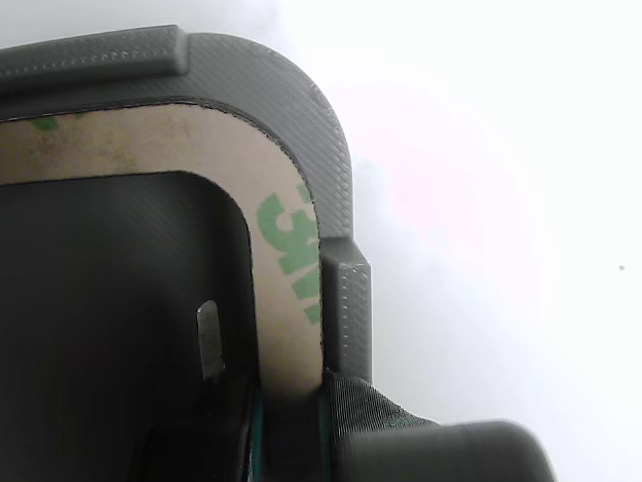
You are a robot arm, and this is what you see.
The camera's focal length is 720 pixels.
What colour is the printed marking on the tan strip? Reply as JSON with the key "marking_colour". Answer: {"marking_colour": "green"}
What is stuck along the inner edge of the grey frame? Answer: A tan adhesive strip
Tell me the depth offset from the spot at (x=330, y=171) to pixel (x=614, y=340). Answer in a sentence. Answer: Pixel (x=614, y=340) is farther by 0.07 metres.
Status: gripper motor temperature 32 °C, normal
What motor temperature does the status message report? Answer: 32 °C
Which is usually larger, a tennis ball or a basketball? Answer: A basketball
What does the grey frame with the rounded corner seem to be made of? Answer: Plastic
